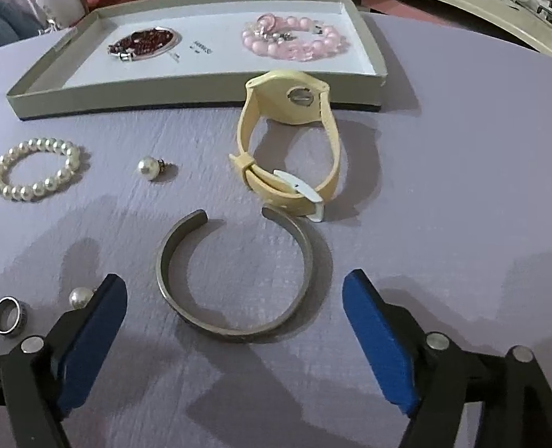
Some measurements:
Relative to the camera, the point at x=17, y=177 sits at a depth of 17.4 centimetres.
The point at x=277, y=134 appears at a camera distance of 19.1 centimetres.
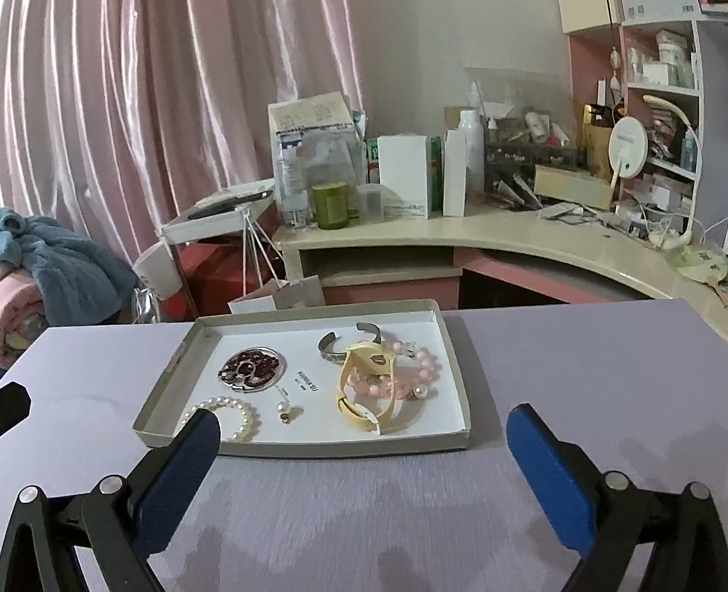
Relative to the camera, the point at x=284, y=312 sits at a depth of 40.5 centimetres.
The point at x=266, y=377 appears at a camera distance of 34.0 centimetres.
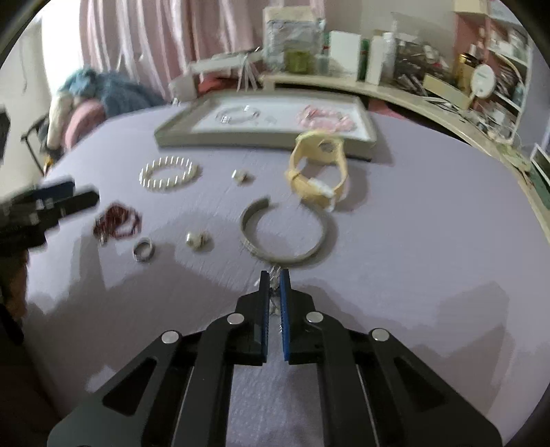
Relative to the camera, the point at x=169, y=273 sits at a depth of 14.4 centimetres.
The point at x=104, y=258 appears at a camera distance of 15.2 centimetres.
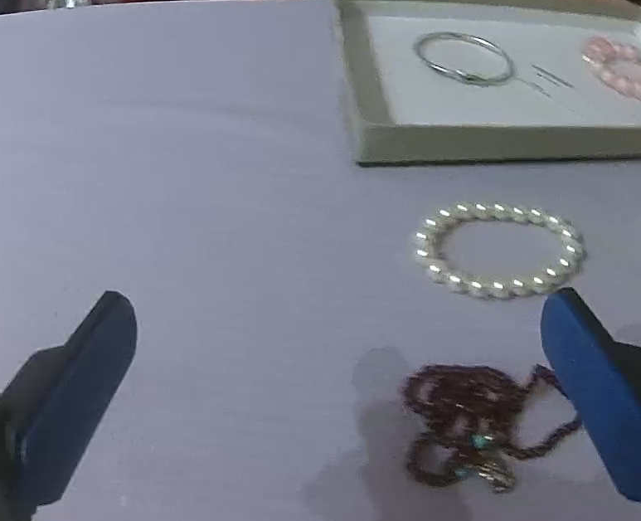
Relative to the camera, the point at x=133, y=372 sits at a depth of 18.6 centimetres.
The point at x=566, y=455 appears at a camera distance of 16.5 centimetres.
